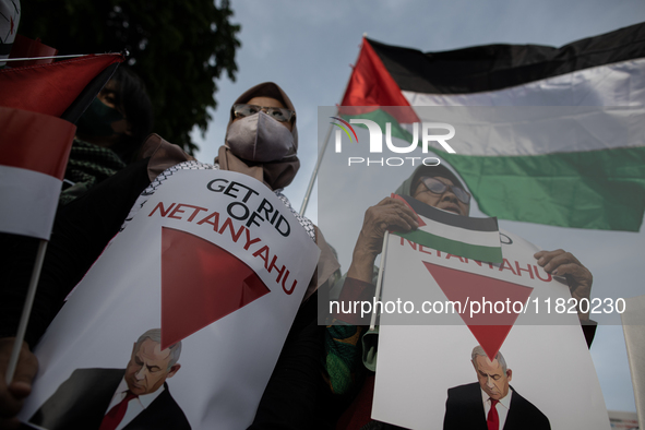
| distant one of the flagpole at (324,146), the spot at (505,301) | the flagpole at (324,146) |
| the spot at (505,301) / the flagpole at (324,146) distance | 68 cm |
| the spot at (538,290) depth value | 94 cm |
